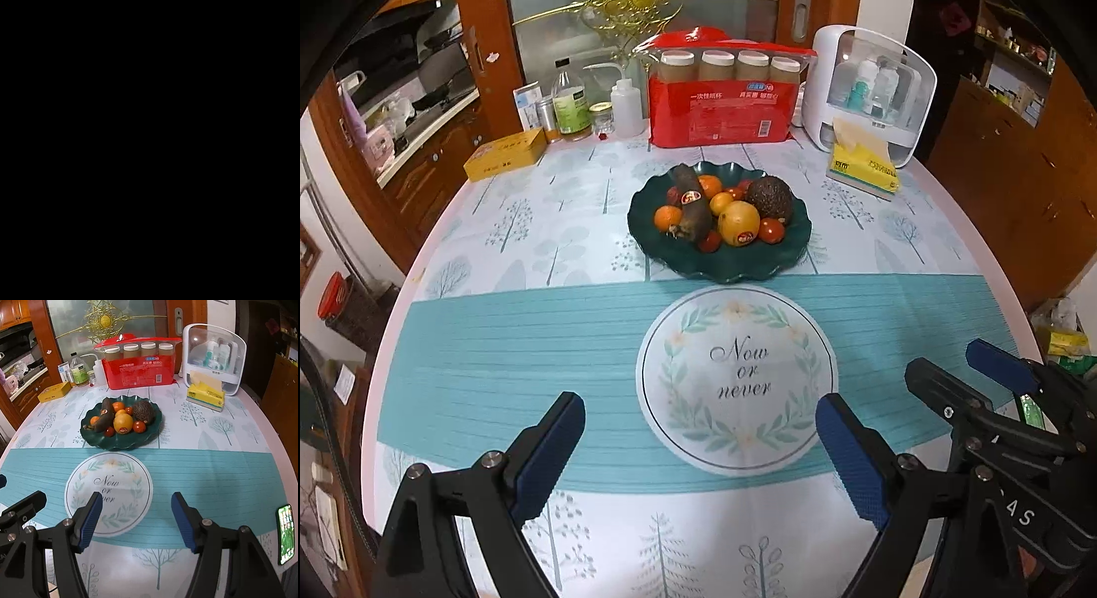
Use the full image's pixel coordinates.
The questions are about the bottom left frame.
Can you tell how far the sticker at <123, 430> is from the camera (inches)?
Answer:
14.0
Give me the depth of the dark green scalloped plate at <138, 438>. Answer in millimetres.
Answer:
362
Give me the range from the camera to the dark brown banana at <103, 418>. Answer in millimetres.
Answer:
344
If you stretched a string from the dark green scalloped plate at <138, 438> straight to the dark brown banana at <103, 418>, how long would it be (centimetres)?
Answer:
10.5
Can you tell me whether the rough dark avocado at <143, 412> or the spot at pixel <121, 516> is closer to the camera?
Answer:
spot at pixel <121, 516>
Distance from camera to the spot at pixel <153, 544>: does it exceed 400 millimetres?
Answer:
no
